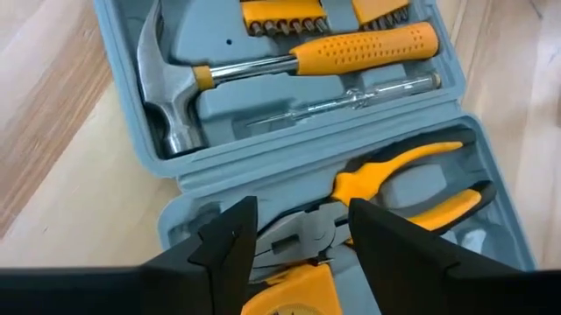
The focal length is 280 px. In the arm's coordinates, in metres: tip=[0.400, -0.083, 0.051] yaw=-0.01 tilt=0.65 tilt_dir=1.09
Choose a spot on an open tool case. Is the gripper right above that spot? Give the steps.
Open tool case: pixel (351, 166)
Going straight down, the gripper lands at: (284, 212)
Offset right in the image ≈ 0.040 m
Offset up in the image ≈ 0.025 m
Image right, in the arm's axes = (cos(yaw), sin(yaw)) = (cos(-0.01), sin(-0.01)) = (1.000, -0.010)
Image up, in the arm's axes = (-sin(yaw), cos(yaw)) = (0.010, 1.000)
Move = offset right × image right + offset up × image up = 0.040 × (1.000, -0.010) + 0.025 × (0.010, 1.000) = (0.040, 0.025) m
Goal = tip + move = (0.400, -0.083) + (0.040, 0.025) = (0.440, -0.058) m
Distance to move = √(0.040² + 0.025²) = 0.047 m
Lined up (within 0.02 m)? 0.047 ≥ 0.02, so no
